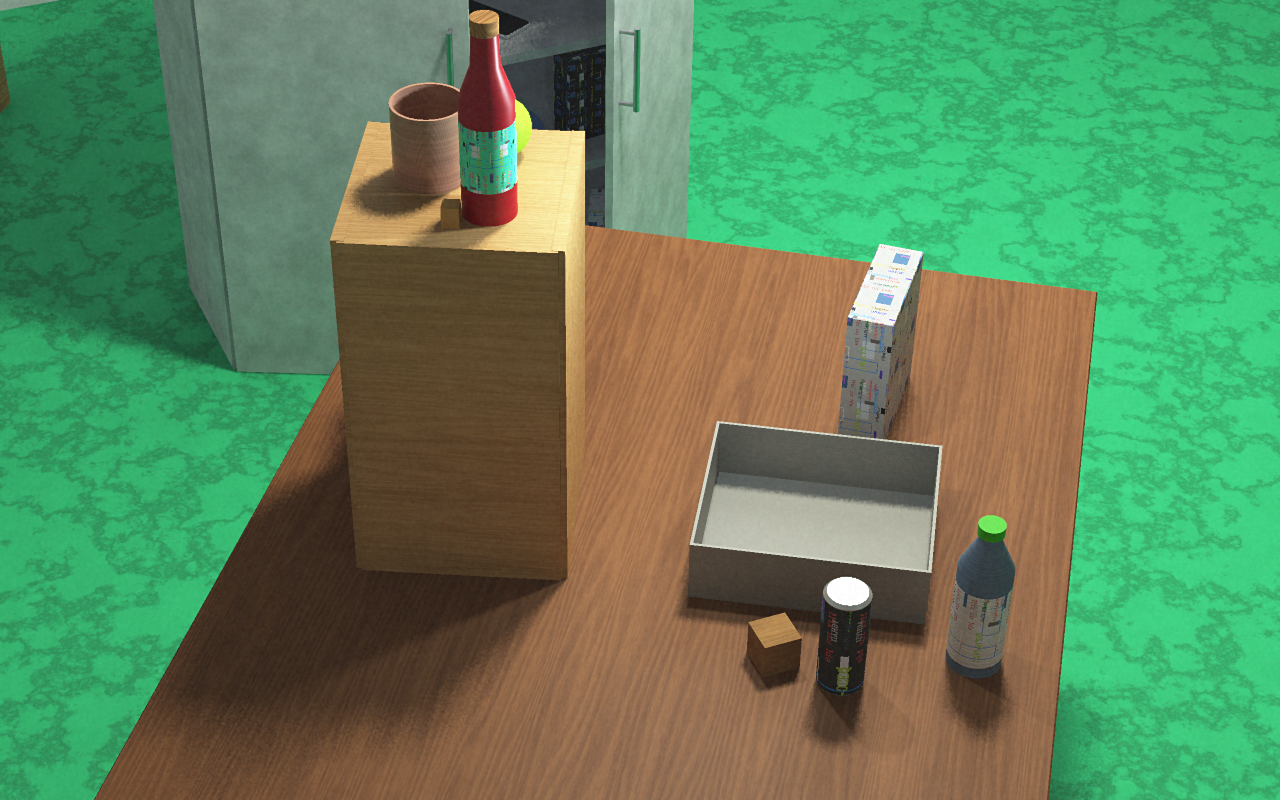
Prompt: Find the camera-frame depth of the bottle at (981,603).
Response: 2.41 meters

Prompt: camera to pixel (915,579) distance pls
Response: 2.51 meters

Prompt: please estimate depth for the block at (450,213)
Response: 2.35 meters

